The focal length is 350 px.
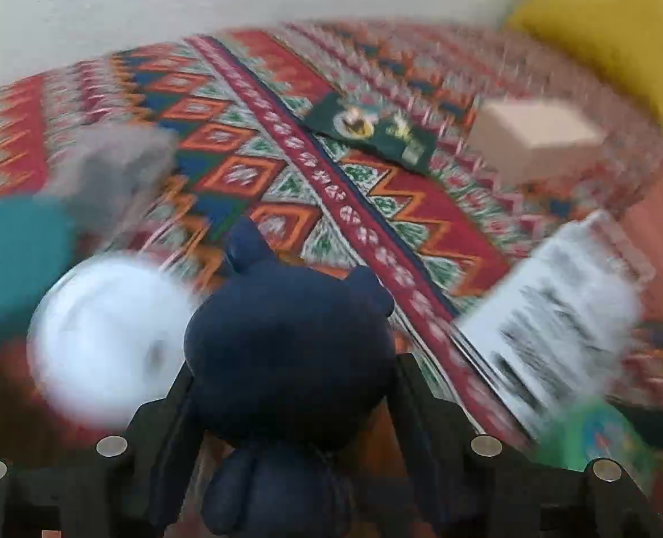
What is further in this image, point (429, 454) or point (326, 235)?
point (326, 235)

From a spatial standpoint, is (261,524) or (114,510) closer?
(114,510)

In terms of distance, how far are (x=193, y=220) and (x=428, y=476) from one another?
153mm

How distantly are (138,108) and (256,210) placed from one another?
14.3 centimetres

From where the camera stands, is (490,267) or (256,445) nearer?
(256,445)

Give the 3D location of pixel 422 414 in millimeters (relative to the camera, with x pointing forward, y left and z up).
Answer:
(92, -26, -41)

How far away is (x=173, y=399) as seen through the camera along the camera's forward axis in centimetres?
9.6

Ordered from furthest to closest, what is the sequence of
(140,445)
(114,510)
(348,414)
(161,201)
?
(161,201) > (348,414) > (140,445) > (114,510)

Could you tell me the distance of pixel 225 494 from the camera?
0.084m

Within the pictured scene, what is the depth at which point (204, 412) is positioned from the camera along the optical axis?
101 millimetres

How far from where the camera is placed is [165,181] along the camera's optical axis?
0.181 m

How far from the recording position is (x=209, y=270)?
15.5cm

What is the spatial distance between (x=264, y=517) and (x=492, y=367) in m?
0.117

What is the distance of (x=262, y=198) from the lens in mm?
186

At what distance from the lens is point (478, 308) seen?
169mm

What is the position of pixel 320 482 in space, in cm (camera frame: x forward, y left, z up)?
(9.5, 0.2, -6.5)

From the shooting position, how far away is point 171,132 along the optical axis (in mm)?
207

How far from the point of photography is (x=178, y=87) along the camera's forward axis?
24.4cm

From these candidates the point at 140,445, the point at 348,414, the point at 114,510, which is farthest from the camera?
the point at 348,414

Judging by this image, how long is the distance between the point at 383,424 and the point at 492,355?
6.4 centimetres

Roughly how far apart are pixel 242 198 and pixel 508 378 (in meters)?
0.162

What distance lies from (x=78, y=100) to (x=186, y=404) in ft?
0.894

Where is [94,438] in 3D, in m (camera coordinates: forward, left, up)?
(0.101, 0.086, -0.066)
